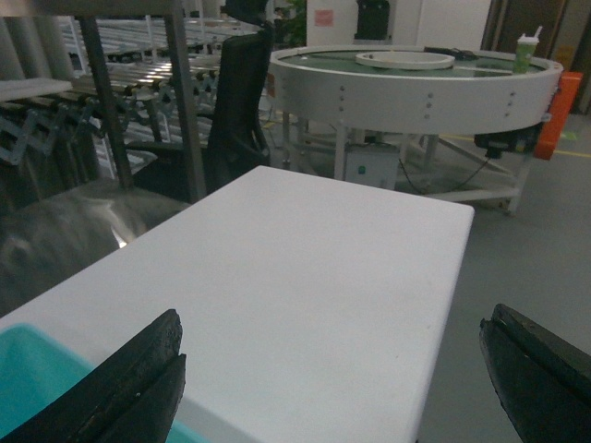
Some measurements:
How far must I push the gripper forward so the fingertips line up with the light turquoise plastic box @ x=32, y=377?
Looking down the gripper's axis, the fingertips are behind the light turquoise plastic box @ x=32, y=377 by 0.137 metres.
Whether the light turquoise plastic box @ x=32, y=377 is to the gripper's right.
No
